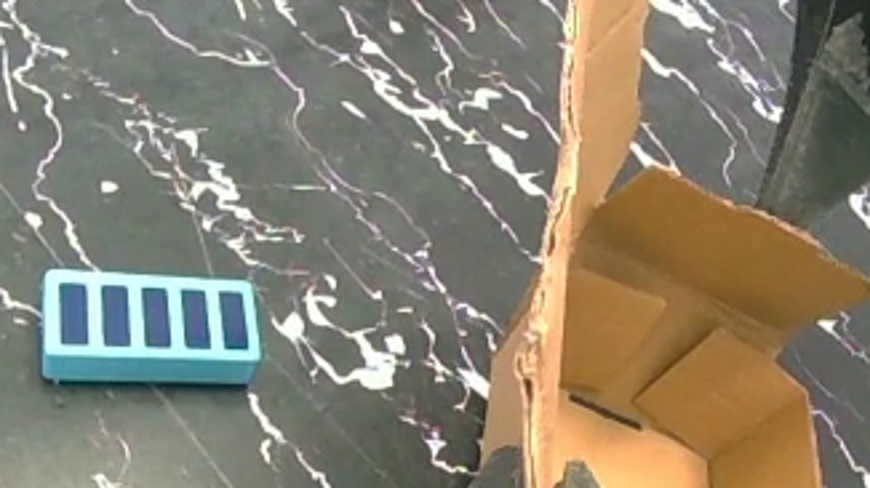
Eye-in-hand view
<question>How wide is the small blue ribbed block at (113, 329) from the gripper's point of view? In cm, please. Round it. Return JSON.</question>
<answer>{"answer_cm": 3}</answer>
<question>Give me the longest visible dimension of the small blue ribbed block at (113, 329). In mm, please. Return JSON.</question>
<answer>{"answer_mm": 57}</answer>
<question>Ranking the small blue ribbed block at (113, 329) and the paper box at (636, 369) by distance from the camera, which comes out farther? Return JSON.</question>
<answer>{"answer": "paper box"}</answer>
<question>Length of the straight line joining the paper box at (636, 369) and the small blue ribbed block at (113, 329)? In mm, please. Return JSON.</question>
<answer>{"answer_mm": 161}</answer>
